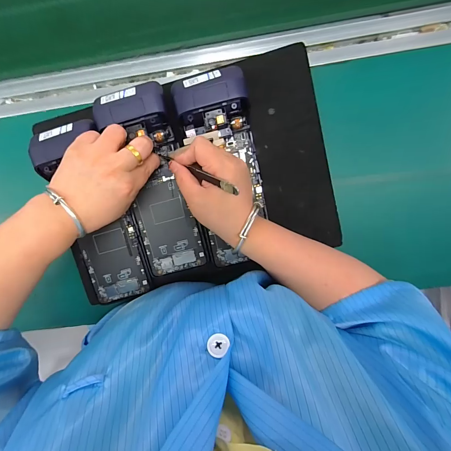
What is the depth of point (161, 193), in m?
0.313
